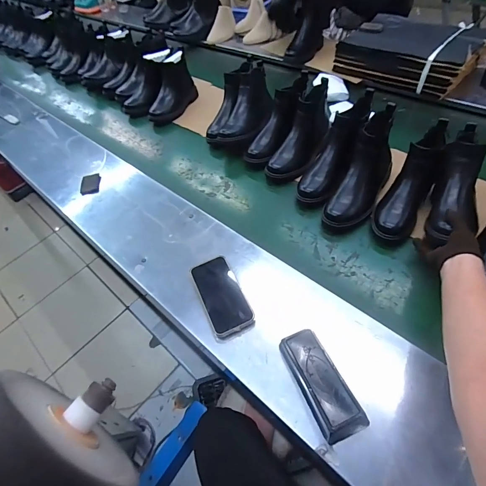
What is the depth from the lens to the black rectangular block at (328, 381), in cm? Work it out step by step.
Edges: (296, 332), (351, 435)
True size across the line of sight ≈ 18.0 cm
Size in the image = √((351 - 296)² + (435 - 332)²) = 117 px
Focal length ≈ 310 px
Distance from the camera = focal length · true size / size in the image = 310 · 18.0 / 117 = 47.7 cm
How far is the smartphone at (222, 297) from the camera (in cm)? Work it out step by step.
Edges: (207, 261), (238, 332)
True size across the line of sight ≈ 14.9 cm
Size in the image = √((238 - 207)² + (332 - 261)²) = 77 px
Distance from the camera = focal length · true size / size in the image = 310 · 14.9 / 77 = 60.0 cm
